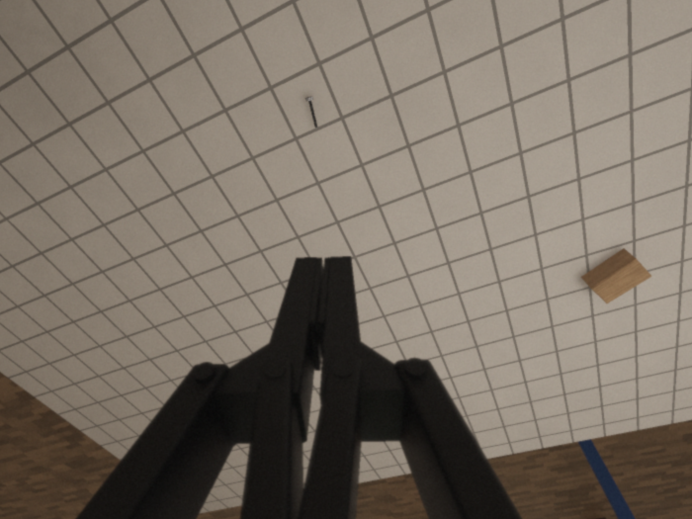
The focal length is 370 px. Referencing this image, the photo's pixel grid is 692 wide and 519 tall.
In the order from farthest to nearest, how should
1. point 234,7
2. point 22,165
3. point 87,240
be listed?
point 87,240 → point 22,165 → point 234,7

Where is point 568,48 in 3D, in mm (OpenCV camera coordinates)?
(184, -174, 301)

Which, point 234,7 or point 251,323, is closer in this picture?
point 234,7

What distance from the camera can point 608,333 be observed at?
46.8 cm

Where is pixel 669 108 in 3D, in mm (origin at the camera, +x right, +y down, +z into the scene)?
(287, -134, 323)

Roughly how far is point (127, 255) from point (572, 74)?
488mm

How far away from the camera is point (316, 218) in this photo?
15.49 inches

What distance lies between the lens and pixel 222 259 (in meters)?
0.426

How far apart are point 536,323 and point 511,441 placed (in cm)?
26.1

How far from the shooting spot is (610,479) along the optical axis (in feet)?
4.981

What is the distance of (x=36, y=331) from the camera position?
49.9 centimetres

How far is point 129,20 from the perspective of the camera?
30.1 centimetres

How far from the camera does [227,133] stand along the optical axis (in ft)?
1.142

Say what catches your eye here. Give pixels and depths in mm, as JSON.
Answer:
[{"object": "bolt", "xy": [311, 109], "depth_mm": 329}, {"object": "block", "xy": [616, 276], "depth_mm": 392}]

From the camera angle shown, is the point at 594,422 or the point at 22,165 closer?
the point at 22,165

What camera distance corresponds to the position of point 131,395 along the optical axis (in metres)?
0.568

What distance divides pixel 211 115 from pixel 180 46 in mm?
57

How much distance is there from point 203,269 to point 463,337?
0.339 metres
